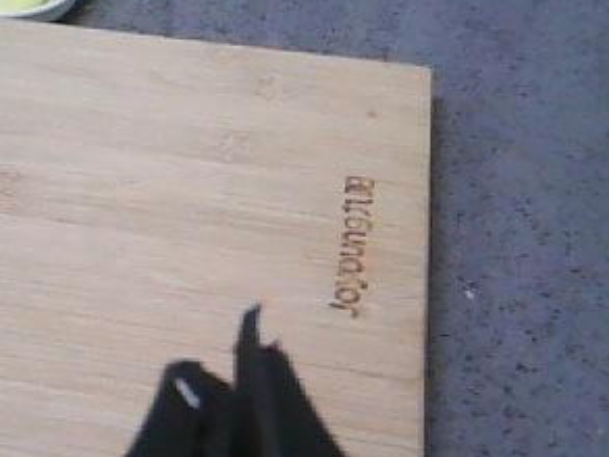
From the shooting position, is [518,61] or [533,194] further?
[518,61]

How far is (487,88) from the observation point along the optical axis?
450mm

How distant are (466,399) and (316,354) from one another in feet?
0.158

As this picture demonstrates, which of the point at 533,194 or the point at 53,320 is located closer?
the point at 53,320

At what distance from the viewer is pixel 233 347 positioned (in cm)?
28.5

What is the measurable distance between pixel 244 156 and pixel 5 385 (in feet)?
0.420

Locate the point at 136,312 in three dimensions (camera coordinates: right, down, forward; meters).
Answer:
(-0.049, 0.025, 0.300)

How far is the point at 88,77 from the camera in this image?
1.305 feet

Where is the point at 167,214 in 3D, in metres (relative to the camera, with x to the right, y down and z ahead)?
(-0.045, -0.004, 0.336)

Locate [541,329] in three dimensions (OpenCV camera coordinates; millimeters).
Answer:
(74, 31, 335)

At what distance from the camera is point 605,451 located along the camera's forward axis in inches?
11.80

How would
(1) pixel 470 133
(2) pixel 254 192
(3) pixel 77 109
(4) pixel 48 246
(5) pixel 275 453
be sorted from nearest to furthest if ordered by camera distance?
(5) pixel 275 453 < (4) pixel 48 246 < (2) pixel 254 192 < (3) pixel 77 109 < (1) pixel 470 133

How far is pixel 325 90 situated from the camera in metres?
0.405

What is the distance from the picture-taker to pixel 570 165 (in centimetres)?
40.9

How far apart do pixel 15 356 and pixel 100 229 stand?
5.9cm

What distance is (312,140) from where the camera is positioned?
0.377 m

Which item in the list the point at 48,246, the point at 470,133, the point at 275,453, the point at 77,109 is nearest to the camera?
the point at 275,453

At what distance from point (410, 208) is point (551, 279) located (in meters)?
0.052

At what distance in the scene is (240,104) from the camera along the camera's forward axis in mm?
392

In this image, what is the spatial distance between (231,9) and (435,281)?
20.5 cm

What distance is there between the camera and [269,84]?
0.404 m

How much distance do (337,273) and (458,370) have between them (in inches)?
1.80

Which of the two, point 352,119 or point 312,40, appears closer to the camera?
point 352,119
